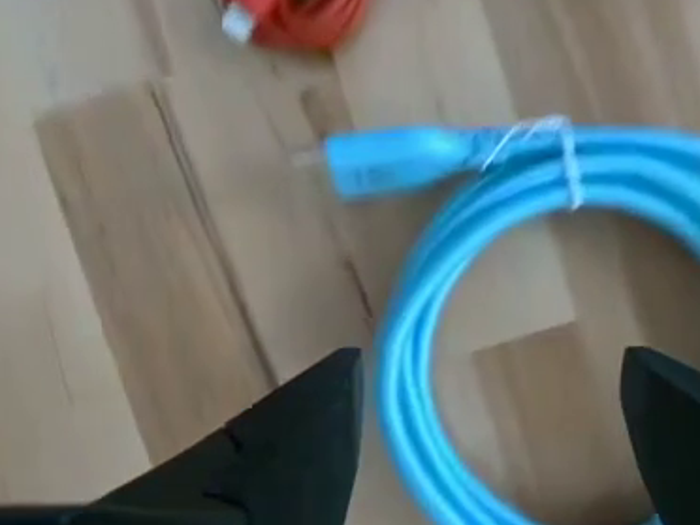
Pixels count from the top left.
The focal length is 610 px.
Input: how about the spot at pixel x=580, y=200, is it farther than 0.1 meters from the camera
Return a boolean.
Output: true
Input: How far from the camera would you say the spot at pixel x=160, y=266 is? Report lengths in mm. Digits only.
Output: 187
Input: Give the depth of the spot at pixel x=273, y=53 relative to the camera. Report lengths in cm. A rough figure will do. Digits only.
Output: 18
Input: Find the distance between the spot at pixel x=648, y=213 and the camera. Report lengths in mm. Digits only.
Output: 148
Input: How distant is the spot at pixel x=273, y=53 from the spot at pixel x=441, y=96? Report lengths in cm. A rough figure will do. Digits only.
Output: 5
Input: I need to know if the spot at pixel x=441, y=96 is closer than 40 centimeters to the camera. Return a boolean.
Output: true
